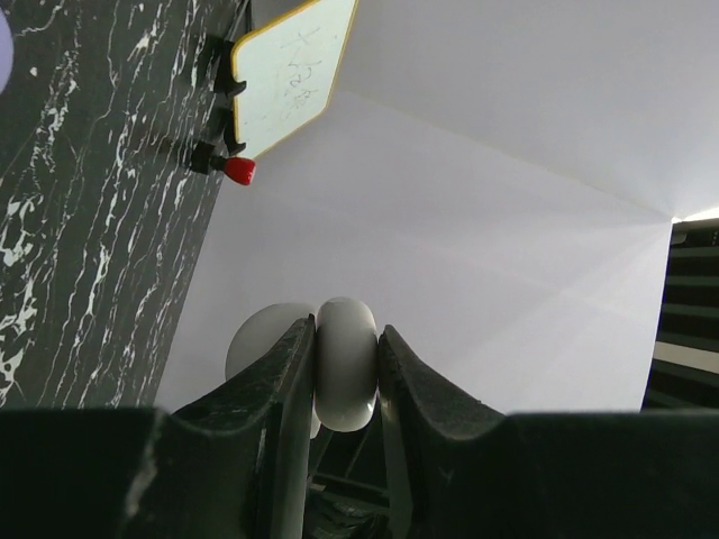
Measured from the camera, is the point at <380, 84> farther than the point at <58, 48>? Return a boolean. True
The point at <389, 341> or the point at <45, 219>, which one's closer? The point at <389, 341>.
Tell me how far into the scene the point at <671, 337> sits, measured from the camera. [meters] 2.221 meters.
